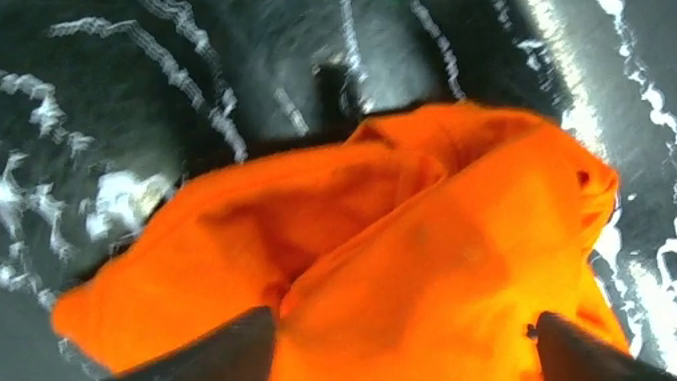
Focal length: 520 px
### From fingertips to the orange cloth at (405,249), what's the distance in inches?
Looks like 0.8 inches.

